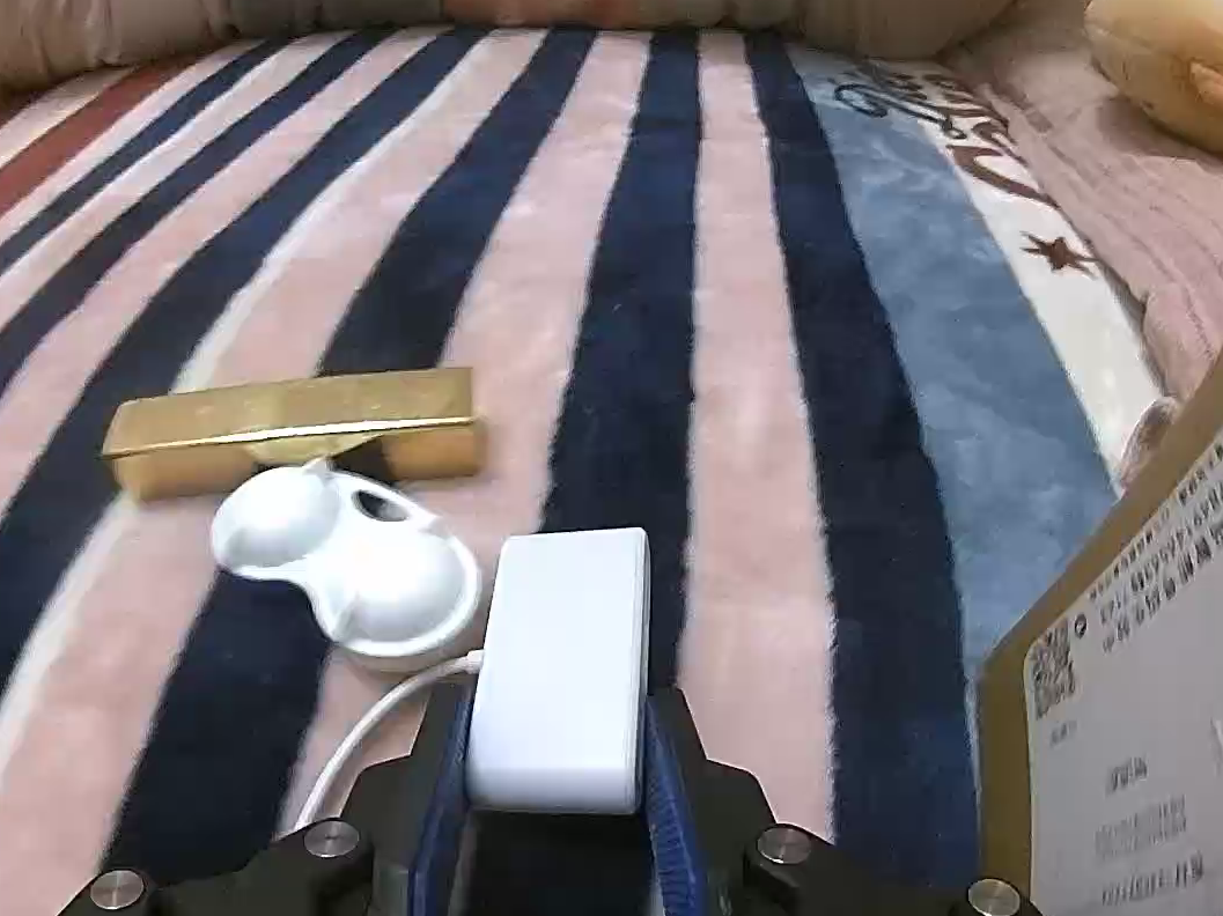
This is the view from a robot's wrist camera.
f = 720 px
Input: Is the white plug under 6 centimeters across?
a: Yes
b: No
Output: a
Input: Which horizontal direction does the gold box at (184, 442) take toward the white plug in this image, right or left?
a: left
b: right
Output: b
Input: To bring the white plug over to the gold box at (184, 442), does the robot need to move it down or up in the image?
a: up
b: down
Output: a
